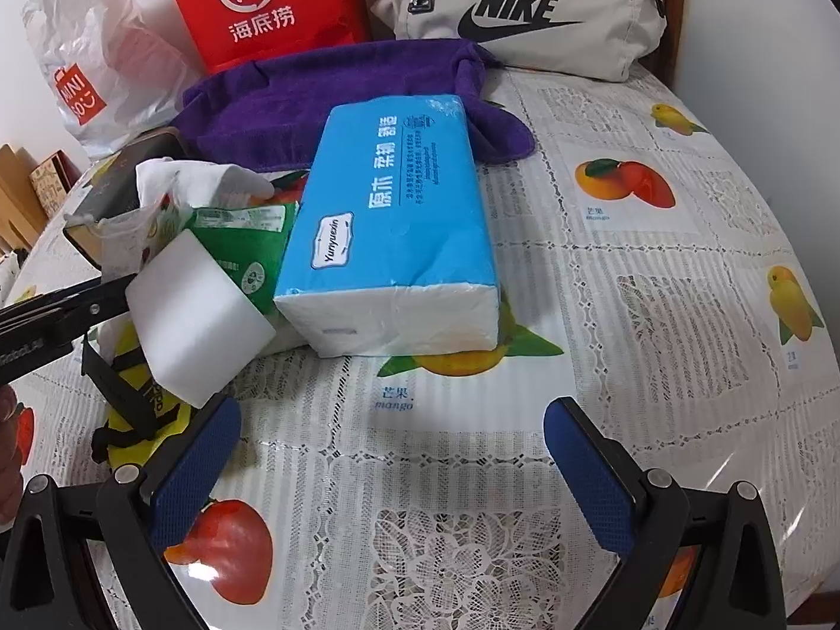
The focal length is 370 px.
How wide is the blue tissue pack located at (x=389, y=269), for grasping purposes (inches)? 3.2 inches
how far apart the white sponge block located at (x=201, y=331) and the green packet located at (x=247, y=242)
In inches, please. 2.6 inches
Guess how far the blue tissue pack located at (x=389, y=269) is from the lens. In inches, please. 5.2 inches
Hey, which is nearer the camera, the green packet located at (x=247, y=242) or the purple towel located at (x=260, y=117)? the green packet
